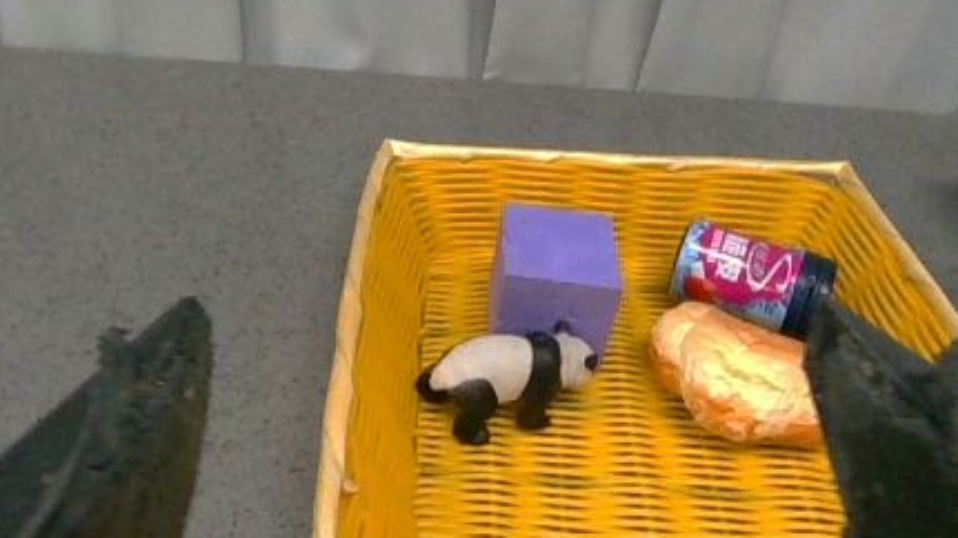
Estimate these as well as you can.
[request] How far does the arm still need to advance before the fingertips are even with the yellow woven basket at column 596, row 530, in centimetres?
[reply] around 17.6 centimetres
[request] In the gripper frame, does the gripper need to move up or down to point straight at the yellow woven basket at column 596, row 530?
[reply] down
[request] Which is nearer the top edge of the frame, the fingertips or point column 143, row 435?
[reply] the fingertips
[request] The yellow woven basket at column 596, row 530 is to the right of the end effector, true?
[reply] yes
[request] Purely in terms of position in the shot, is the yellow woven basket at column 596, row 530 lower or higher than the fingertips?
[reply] lower
